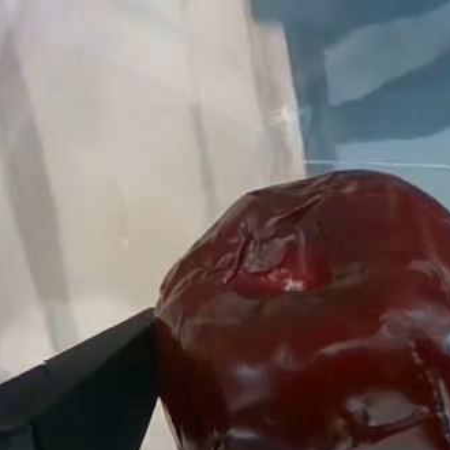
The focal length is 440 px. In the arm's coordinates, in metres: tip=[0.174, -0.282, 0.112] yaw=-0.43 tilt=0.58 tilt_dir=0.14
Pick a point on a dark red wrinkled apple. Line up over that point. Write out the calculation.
Dark red wrinkled apple: at (329, 342)
Spot straight below the gripper: (324, 327)
Error right in the image ≈ -0.022 m
Error up in the image ≈ 0.007 m (as if seen from straight overhead; perspective puts the point's pixel below the landing spot)
Image right, in the arm's axes = (cos(yaw), sin(yaw)) = (cos(-0.43), sin(-0.43)) = (0.909, -0.417)
Image up, in the arm's axes = (-sin(yaw), cos(yaw)) = (0.417, 0.909)
Move = error right × image right + error up × image up = -0.022 × (0.909, -0.417) + 0.007 × (0.417, 0.909) = (-0.017, 0.016) m
Target = tip + move = (0.174, -0.282) + (-0.017, 0.016) = (0.157, -0.266) m
Distance to move = √((-0.017)² + 0.016²) = 0.023 m
Lined up before the move (within 0.02 m)? 0.023 ≥ 0.02, so no
